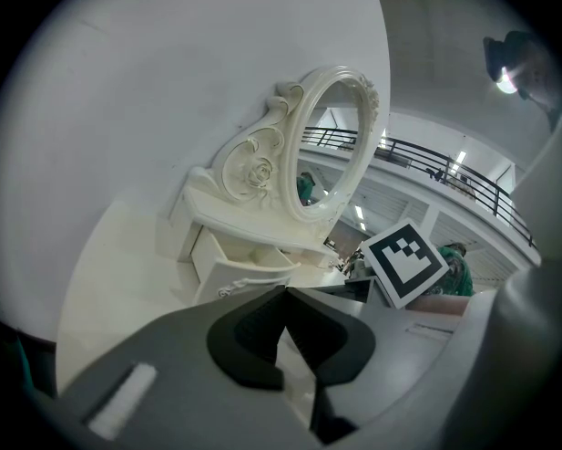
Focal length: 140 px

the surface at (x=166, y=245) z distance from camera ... 18.9 centimeters
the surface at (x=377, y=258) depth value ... 10.0 centimeters
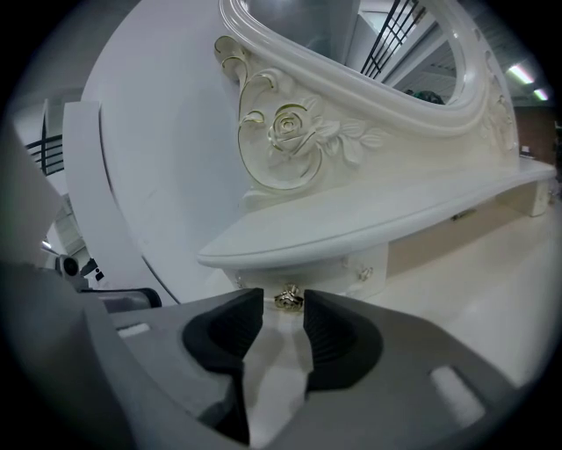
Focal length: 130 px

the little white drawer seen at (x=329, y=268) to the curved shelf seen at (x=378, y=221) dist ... 5.3 centimeters
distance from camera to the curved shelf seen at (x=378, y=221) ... 6.8 centimeters
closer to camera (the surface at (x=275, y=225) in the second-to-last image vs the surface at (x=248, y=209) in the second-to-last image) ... The surface at (x=248, y=209) in the second-to-last image
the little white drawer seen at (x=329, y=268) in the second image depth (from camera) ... 10.1 centimeters
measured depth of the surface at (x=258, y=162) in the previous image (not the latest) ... 28.4 centimeters
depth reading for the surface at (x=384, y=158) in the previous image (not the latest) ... 259.4 centimeters
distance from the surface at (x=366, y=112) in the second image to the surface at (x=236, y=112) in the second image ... 21.4 centimeters
